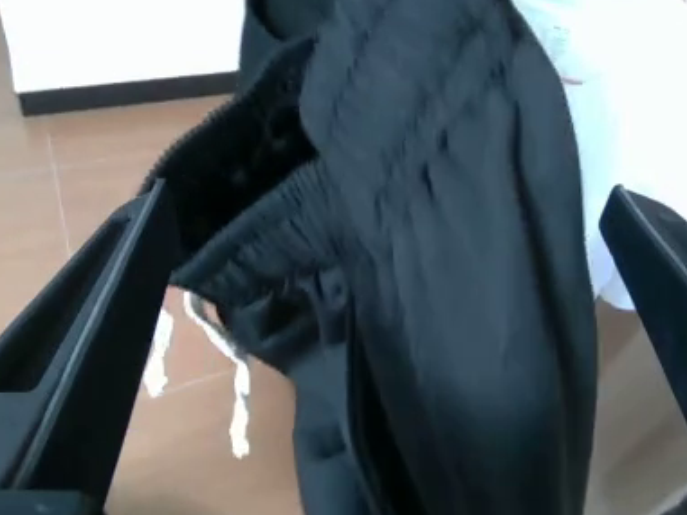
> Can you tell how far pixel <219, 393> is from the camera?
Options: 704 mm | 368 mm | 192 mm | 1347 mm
1347 mm
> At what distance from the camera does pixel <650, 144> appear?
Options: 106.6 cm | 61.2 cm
61.2 cm
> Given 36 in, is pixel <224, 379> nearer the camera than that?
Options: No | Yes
No
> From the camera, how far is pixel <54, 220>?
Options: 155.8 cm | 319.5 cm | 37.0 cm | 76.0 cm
155.8 cm
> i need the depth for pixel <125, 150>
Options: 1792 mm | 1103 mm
1792 mm
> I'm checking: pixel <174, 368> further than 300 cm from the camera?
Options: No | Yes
No
